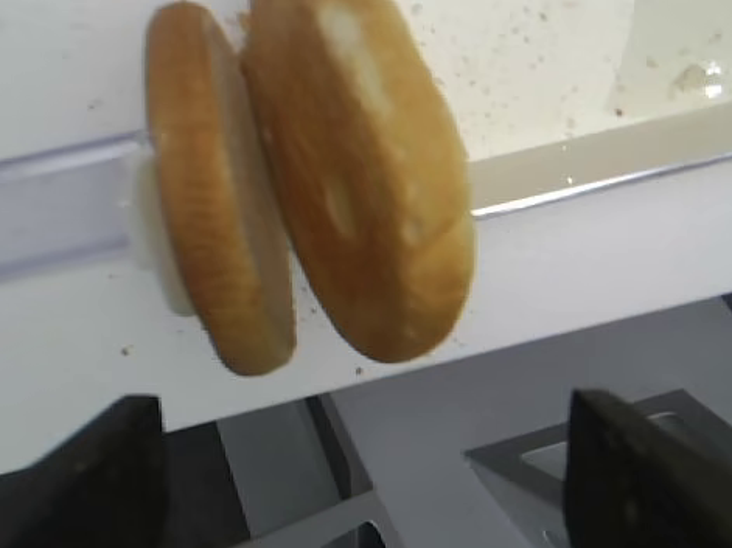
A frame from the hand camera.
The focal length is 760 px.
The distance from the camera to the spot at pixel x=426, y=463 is 0.50 metres.
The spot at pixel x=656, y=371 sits 0.53 metres from the camera.
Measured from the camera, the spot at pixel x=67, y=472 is 0.09 metres away.
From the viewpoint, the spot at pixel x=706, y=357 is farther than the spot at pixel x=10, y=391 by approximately 0.29 metres.
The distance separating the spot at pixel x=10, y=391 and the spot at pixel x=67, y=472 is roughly 0.17 metres.
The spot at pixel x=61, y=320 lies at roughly 0.23 metres from the camera.
